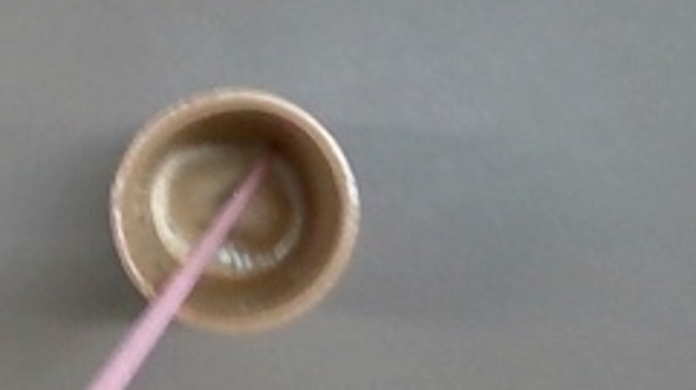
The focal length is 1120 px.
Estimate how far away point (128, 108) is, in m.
0.491
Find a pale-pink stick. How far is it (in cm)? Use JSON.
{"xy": [116, 377], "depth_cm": 32.2}
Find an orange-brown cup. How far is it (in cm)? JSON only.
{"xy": [281, 255], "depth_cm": 43.2}
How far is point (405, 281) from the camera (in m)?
0.493
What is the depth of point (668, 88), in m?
0.486
